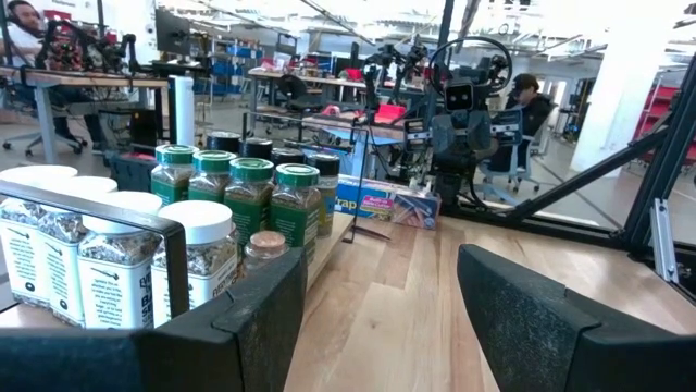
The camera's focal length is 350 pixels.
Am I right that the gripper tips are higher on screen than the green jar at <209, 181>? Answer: no
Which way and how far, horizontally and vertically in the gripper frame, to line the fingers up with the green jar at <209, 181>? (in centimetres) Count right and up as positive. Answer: [-15.7, -5.2]
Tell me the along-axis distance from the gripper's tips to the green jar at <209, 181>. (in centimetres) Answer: 25.2
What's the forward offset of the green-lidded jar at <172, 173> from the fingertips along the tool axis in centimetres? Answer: 26.1
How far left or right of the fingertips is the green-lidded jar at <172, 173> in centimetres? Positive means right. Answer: -20.0
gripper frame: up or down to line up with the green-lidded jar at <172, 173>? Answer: down
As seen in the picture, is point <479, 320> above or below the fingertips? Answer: below
